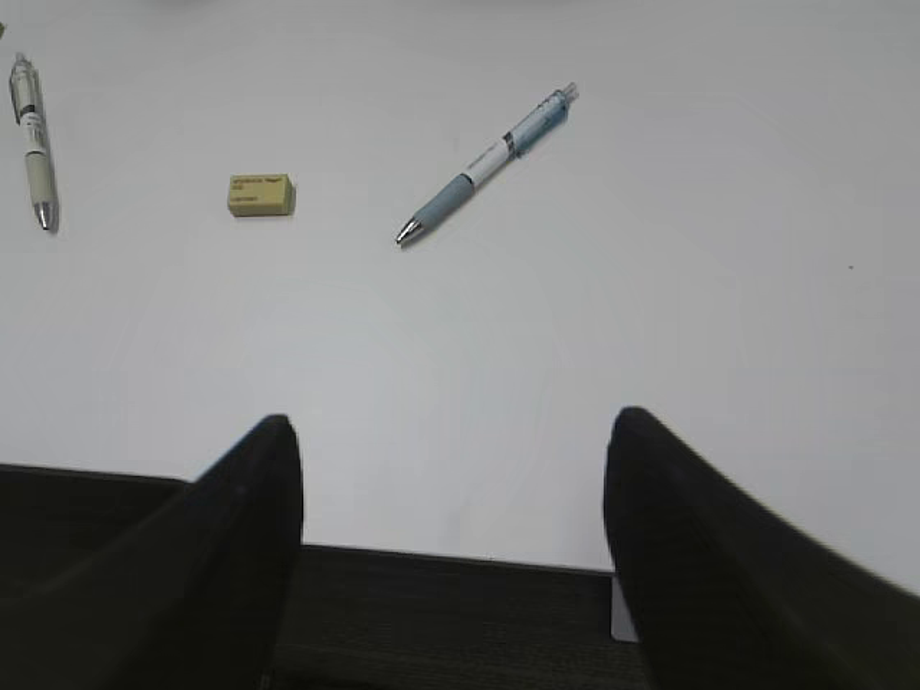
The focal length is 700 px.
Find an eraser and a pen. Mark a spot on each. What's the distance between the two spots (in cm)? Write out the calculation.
Eraser: pixel (256, 194), depth ~ 38.7 cm
Pen: pixel (551, 114), depth ~ 40.4 cm
Offset in the image plane ~ 17.0 cm
Depth offset = 40.4 - 38.7 = 1.7 cm
Distance = sqrt(offset in the image plane**2 + depth offset**2) = sqrt(17.0**2 + 1.7**2) = 17.1 cm
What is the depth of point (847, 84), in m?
0.41
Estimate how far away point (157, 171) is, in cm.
41.2
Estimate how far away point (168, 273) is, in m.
0.38
